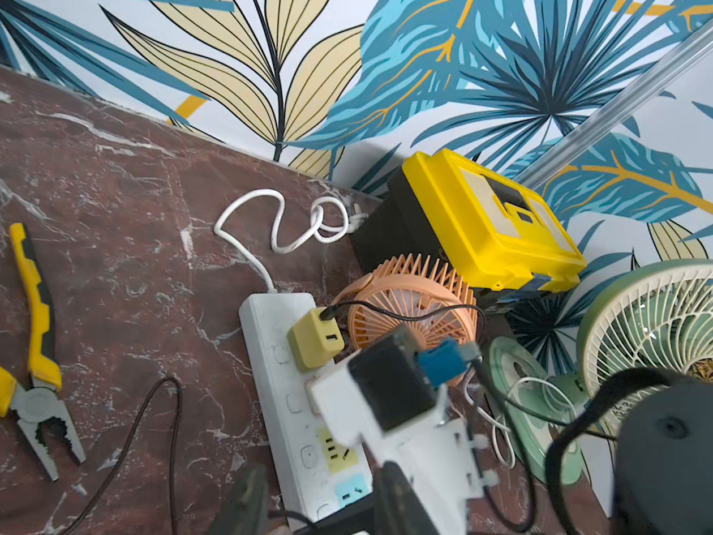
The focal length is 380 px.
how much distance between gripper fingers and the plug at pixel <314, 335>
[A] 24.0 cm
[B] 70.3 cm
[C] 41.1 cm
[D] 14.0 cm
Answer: A
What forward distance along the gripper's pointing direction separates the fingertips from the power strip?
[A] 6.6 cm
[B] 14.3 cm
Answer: B
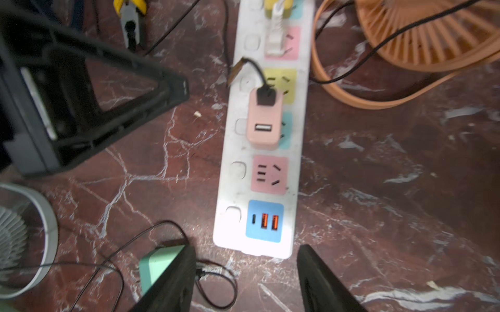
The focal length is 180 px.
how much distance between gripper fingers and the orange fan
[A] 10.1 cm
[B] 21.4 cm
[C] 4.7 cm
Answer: B
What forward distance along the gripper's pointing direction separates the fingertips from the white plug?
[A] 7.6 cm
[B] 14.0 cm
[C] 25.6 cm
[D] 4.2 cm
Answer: B
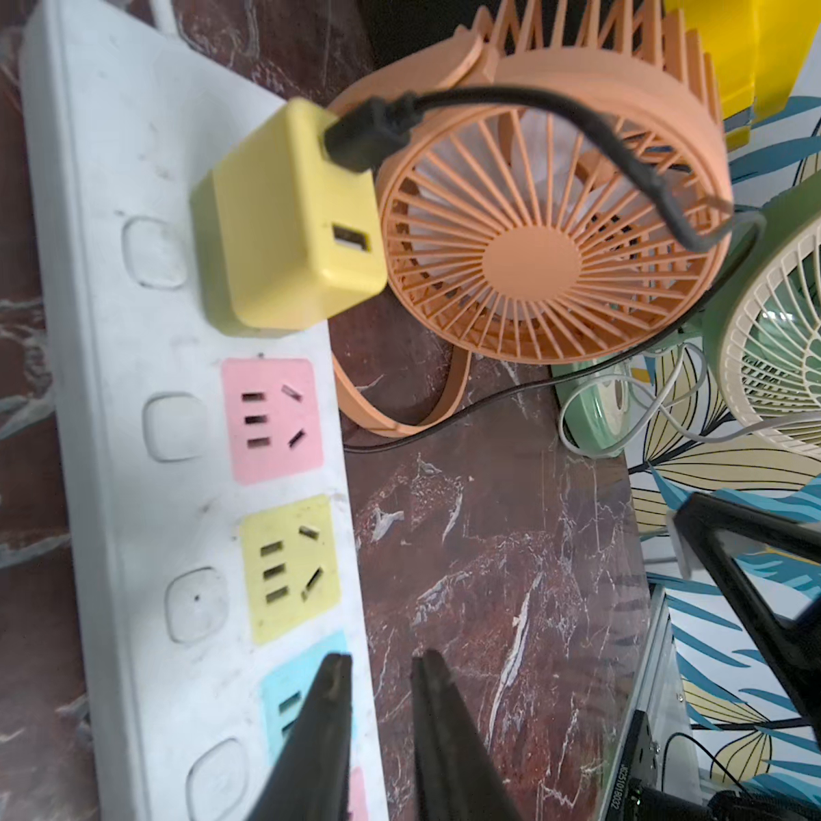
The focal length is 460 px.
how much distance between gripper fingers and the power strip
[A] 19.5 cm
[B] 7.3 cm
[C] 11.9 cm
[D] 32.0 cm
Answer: B
